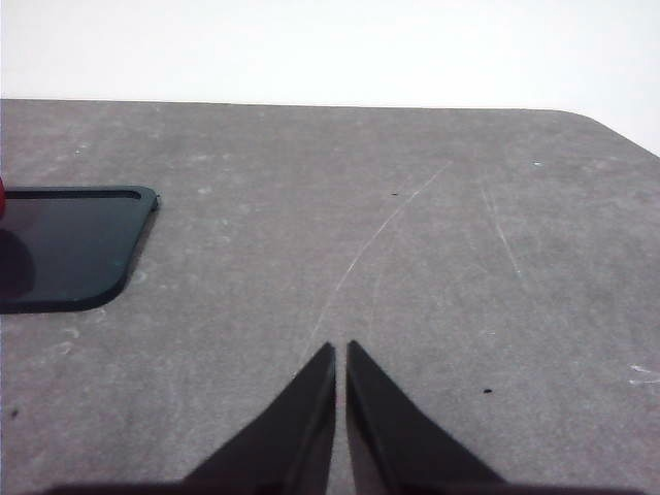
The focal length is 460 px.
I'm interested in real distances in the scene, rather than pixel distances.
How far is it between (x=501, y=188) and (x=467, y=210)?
0.075m

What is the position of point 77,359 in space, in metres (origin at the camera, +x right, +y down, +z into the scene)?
(-0.148, 0.065, 0.266)

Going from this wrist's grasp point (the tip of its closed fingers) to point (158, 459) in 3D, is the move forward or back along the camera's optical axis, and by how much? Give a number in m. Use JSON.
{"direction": "forward", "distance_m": 0.096}

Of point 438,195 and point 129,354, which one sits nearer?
point 129,354

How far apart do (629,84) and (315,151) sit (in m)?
0.546

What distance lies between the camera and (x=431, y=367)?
27.8 centimetres

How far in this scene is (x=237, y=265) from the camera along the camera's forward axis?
1.150 feet

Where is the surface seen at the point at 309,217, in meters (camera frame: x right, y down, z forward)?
(-0.026, -0.026, 0.420)

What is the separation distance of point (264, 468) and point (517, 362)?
25.1cm

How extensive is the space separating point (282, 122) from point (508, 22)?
359 millimetres

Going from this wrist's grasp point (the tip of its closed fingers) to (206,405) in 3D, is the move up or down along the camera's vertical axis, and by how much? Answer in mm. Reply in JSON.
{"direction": "down", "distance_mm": 54}

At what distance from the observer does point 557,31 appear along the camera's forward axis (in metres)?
0.685

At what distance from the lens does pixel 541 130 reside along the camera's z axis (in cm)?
66.7

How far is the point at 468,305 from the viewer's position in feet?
1.080

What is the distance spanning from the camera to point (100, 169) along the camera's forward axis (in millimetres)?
471

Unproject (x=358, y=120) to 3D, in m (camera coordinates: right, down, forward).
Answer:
(0.028, -0.177, 0.654)

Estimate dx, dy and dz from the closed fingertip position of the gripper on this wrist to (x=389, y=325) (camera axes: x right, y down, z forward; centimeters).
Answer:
(3.3, 2.3, 18.3)

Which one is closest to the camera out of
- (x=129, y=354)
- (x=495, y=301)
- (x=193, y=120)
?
(x=129, y=354)

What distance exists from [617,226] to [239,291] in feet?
1.167

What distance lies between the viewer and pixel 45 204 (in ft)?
1.313

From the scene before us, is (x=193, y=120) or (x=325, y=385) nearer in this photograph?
(x=325, y=385)

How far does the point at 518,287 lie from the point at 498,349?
0.074m

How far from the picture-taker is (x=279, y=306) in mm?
315

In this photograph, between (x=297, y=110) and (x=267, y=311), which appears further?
(x=297, y=110)

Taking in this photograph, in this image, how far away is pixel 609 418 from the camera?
25.6 centimetres

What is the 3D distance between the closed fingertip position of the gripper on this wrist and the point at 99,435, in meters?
0.169

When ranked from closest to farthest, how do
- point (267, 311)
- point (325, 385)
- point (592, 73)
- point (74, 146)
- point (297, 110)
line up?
point (325, 385) → point (267, 311) → point (74, 146) → point (297, 110) → point (592, 73)
